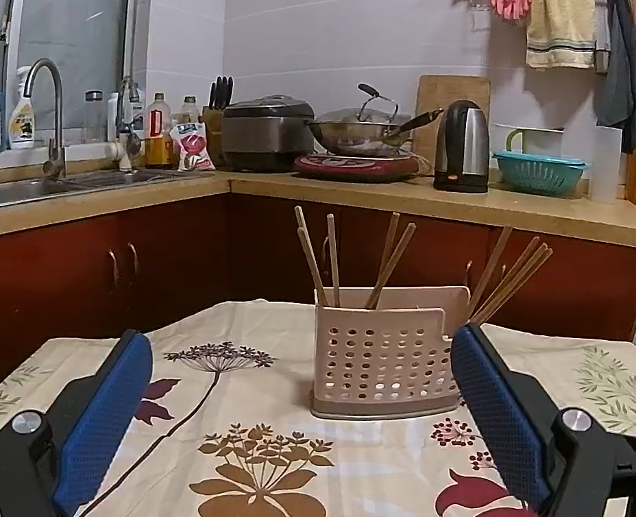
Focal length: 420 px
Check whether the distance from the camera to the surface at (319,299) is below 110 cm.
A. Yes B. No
A.

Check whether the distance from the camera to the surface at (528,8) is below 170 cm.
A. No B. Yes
B.

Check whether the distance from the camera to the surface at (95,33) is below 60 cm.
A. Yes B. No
B.

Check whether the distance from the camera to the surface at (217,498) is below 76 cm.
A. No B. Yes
B.

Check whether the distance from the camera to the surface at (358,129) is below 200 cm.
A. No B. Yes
B.

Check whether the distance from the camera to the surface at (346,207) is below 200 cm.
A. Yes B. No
A.

